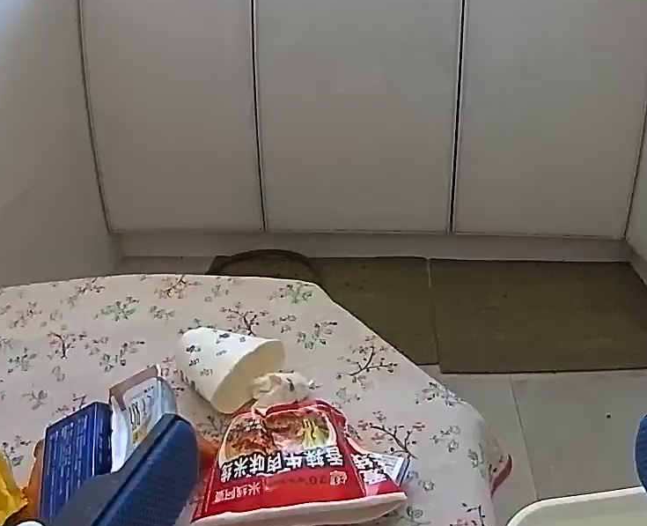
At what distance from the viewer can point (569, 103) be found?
3.136 feet

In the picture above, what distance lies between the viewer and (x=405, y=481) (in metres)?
0.37

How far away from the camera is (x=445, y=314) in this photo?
100.9 centimetres

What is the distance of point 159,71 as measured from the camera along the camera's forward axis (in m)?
1.03

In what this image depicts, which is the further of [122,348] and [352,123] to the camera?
[352,123]

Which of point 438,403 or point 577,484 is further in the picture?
point 577,484

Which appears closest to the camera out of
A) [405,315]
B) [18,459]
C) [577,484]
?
[18,459]

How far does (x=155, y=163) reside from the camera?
1.13m

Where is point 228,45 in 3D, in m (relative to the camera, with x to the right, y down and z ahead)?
(-0.197, -0.420, 0.995)

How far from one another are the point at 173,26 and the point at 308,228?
1.683 feet

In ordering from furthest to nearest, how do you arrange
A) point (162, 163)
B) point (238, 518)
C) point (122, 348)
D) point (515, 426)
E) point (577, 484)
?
1. point (162, 163)
2. point (515, 426)
3. point (577, 484)
4. point (122, 348)
5. point (238, 518)

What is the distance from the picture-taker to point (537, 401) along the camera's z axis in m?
0.78

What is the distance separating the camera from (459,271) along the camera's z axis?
3.738 feet

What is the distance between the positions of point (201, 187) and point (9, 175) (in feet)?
1.40

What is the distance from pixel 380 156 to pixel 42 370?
76.8 cm

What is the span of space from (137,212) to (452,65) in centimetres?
75.5

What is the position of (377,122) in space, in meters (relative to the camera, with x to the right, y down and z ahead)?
(0.100, -0.274, 1.033)

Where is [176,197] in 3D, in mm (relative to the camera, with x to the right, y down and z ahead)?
(-328, -142, 1168)

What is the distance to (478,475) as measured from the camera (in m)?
0.37

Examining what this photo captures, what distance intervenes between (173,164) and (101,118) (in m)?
0.20

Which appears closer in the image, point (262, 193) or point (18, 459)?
point (18, 459)

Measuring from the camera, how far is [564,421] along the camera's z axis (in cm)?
73.3

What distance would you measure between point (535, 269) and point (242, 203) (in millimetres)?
652
